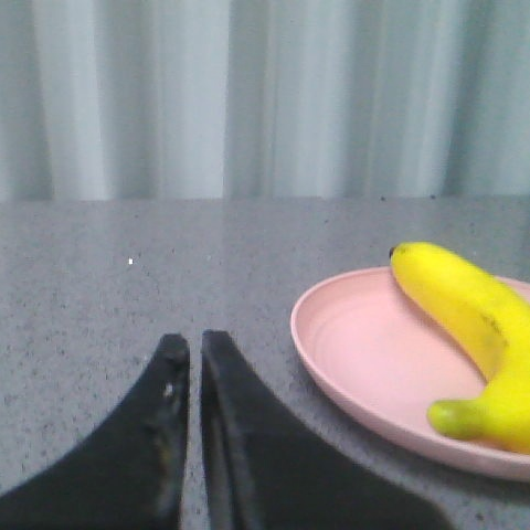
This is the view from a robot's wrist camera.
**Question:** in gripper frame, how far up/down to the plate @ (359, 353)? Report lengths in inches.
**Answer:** Down 4.6 inches.

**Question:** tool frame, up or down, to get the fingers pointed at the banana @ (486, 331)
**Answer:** Down.

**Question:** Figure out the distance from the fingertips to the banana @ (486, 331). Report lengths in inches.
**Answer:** Approx. 10.0 inches.

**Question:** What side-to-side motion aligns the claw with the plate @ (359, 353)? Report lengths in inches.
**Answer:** Right 4.3 inches.

